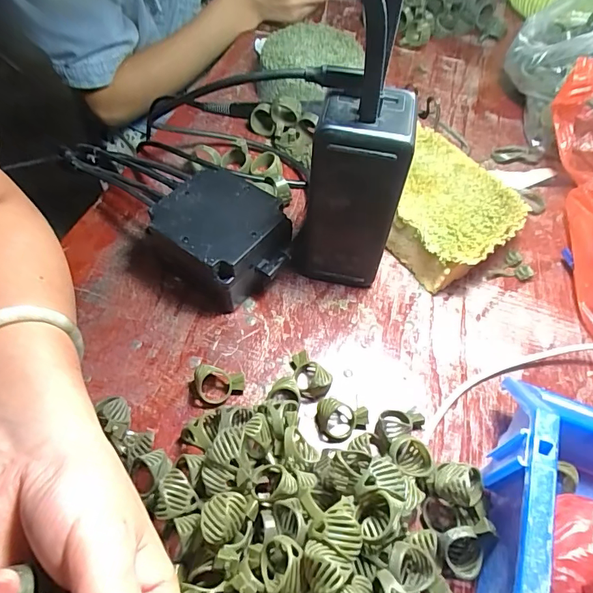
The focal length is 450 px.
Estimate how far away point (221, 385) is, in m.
0.272
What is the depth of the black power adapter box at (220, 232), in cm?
32.4
